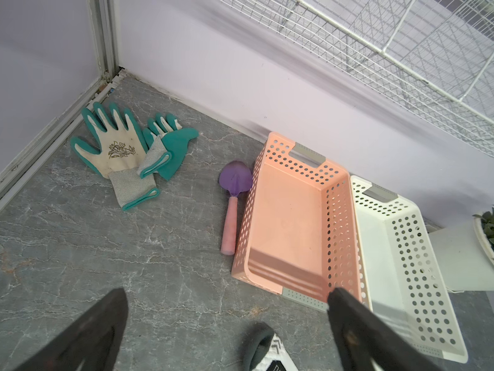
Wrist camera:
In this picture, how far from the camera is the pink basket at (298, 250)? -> Around 43.6 cm.
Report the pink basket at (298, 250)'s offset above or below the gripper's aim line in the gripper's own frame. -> 22.7 cm down.
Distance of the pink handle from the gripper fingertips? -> Around 29.1 cm.
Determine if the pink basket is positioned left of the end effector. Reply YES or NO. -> NO.
